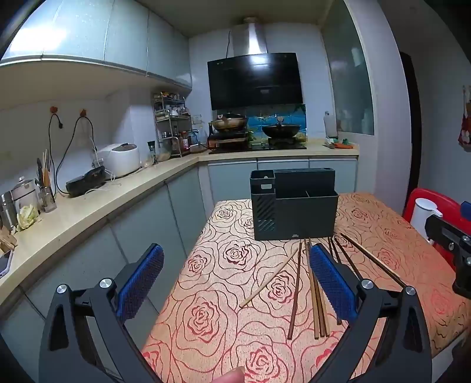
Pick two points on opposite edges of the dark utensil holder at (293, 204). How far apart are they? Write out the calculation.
Actual size: about 17.0 cm
Edge pixels: (293, 169), (296, 238)
Apparent size = sqrt((296 - 293)^2 + (238 - 169)^2) = 69 px
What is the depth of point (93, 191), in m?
0.767
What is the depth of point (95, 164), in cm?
99.3
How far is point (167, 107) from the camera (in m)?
1.319
